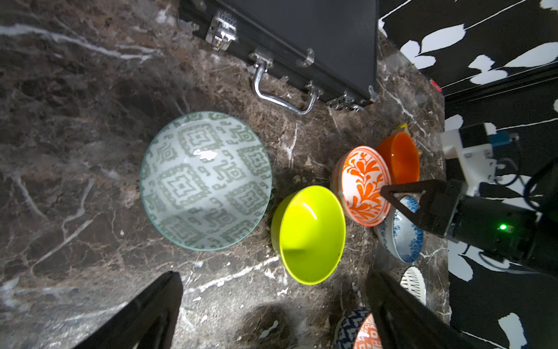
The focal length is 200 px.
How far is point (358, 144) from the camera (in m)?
0.391
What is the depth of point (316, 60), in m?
0.254
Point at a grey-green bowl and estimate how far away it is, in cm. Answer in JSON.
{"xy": [205, 181], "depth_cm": 21.6}
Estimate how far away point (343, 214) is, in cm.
27.4
